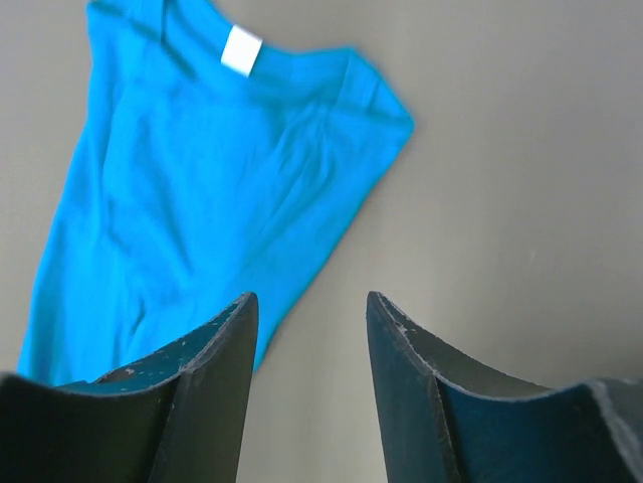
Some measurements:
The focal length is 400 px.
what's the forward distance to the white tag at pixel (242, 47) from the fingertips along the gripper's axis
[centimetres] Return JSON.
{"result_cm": 21.6}
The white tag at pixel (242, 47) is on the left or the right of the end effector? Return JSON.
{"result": "left"}
